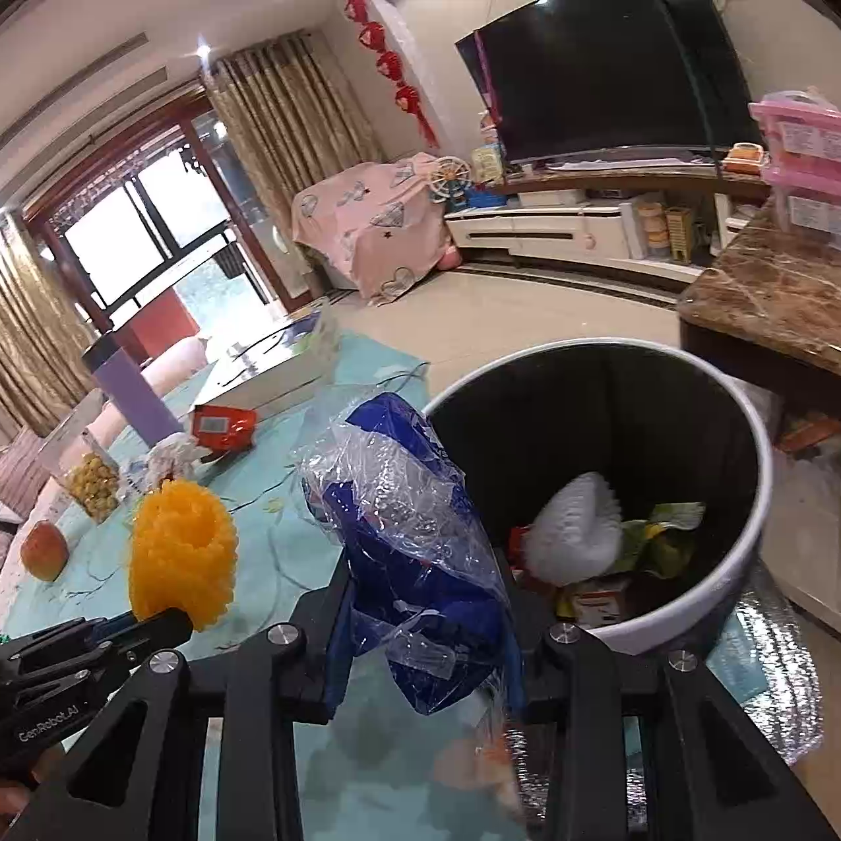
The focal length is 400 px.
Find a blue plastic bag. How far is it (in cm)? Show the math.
Pixel: (378, 477)
Opposite edges: (351, 575), (485, 533)
Apparent span = √((485 − 351)² + (575 − 533)²) = 140 px
True span ≈ 3.6 cm
Distance from the camera = focal length × true span / apparent span = 400 × 3.6 / 140 = 10.3 cm
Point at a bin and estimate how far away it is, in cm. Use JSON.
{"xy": [646, 415], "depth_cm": 20.2}
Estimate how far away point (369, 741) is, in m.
0.134
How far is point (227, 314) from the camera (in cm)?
297.4
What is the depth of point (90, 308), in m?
1.810
